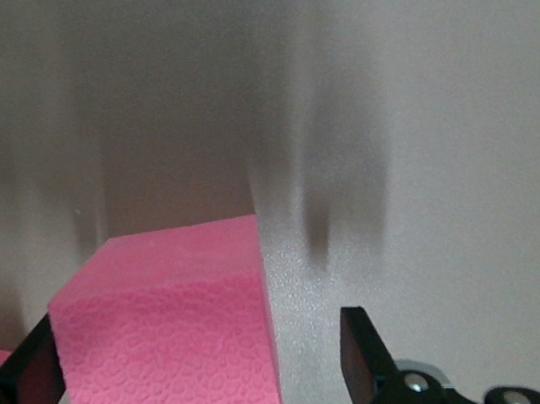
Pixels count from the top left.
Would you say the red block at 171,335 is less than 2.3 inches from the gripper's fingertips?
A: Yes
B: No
A

